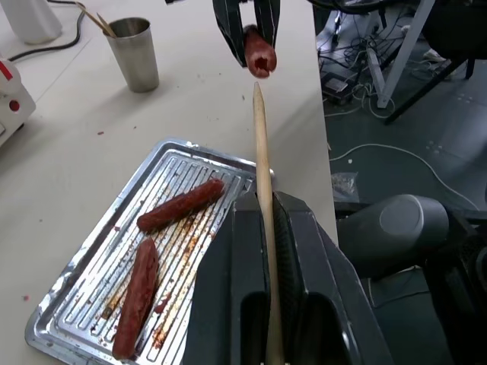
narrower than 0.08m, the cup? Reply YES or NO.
YES
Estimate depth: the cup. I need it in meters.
0.388m
